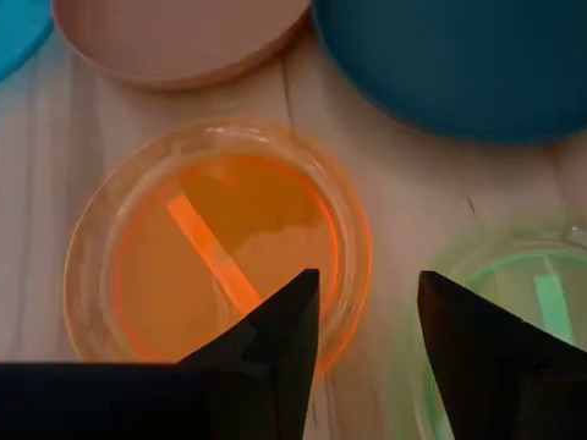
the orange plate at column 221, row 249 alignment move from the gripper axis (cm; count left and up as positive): +7.2, -2.7
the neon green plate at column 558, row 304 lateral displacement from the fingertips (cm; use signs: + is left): -9.1
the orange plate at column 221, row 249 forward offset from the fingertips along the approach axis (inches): 3.6
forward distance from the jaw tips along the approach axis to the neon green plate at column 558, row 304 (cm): 6.4
